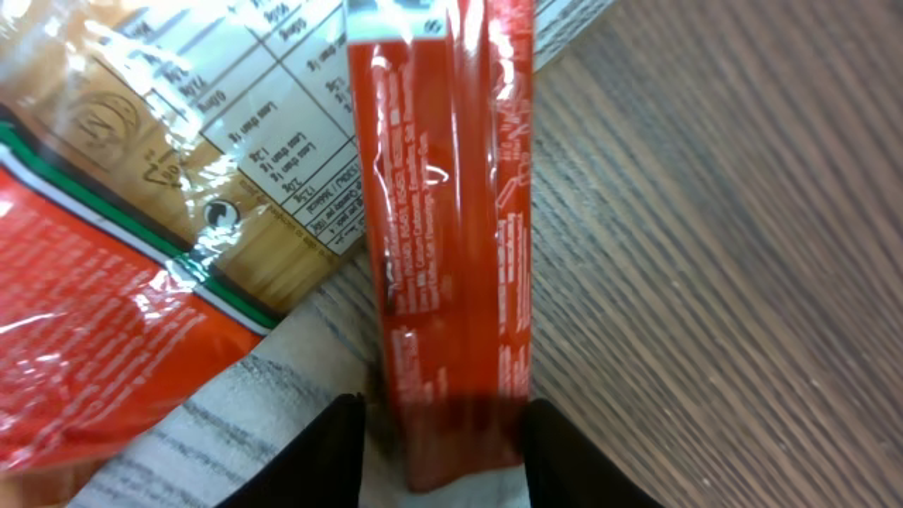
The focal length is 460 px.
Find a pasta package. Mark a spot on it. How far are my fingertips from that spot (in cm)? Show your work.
Where the fingertips would meet: at (446, 420), depth ≈ 9.5 cm
Pasta package: at (440, 51), depth ≈ 6.4 cm
Forward = object depth − fingertip depth = 6.4 − 9.5 = -3.1 cm
Right of the fingertips ≈ -0.1 cm
Down from the fingertips ≈ -6.3 cm
Straight-line distance = √(forward² + right² + down²) = √((-3.1)² + (-0.1)² + (-6.3)²) = 7.0 cm
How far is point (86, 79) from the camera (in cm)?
6.2
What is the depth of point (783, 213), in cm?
11.0
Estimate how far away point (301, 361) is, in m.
0.101
